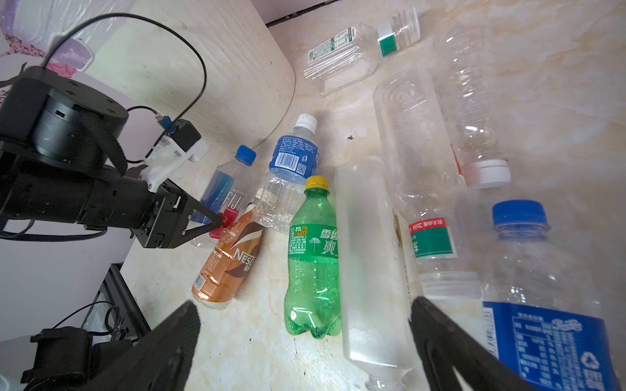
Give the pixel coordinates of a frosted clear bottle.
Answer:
[369,257]

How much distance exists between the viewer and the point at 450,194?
0.181 metres

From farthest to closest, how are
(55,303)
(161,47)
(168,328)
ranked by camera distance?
(55,303), (161,47), (168,328)

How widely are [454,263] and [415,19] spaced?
274mm

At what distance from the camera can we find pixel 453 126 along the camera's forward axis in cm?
20.7

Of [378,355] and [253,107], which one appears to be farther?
[253,107]

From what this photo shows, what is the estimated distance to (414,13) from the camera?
27.4 centimetres

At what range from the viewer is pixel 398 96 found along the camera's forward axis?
229 mm

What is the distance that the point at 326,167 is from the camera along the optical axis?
0.324 meters

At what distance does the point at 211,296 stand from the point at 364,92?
1.129 feet

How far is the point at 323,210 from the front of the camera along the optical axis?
250 mm

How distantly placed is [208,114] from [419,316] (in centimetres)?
36.2

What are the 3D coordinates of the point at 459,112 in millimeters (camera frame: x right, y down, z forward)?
(149, -65, 210)

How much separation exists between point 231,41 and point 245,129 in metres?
0.129

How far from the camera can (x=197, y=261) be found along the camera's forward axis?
41.3cm

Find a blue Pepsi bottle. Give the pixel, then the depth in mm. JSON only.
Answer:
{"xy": [542, 305], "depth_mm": 134}

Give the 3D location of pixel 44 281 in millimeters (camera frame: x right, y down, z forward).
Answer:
(-622, 217, 525)

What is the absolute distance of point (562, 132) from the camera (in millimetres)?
194

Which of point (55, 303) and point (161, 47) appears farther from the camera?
point (55, 303)
